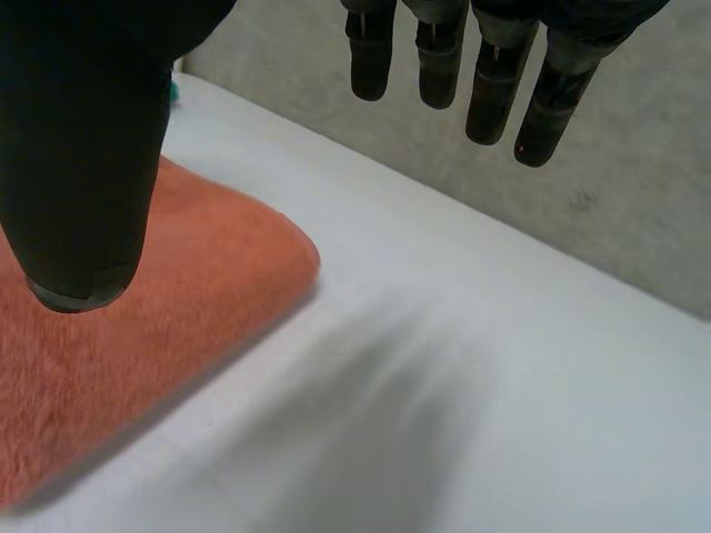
Prompt: Next: the spot at 291,365 or the spot at 309,47, which is closer to the camera?
Response: the spot at 291,365

Prompt: Find the distance between the spot at 399,168 and the camera.
Response: 27.3 inches

Prompt: I want to know how far the spot at 647,314 is from the camera.
Response: 19.1 inches

Prompt: distance camera the spot at 537,43
Response: 21.5 inches

